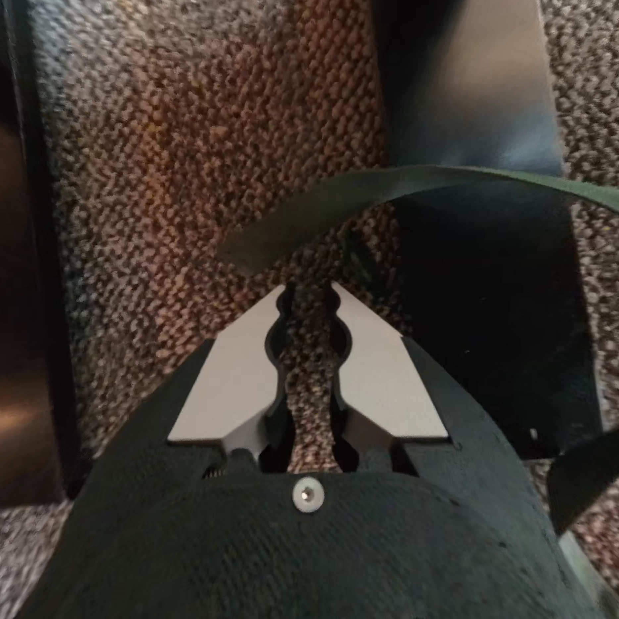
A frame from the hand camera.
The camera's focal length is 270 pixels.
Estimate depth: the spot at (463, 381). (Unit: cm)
12.1 cm.
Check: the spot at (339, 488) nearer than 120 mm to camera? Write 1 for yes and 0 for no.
1
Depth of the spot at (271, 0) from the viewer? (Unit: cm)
16.1 cm.
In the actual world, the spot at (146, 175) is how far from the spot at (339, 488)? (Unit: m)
0.196 m.
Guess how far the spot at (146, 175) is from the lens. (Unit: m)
0.167 m.
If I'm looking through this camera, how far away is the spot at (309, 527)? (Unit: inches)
1.8 in.
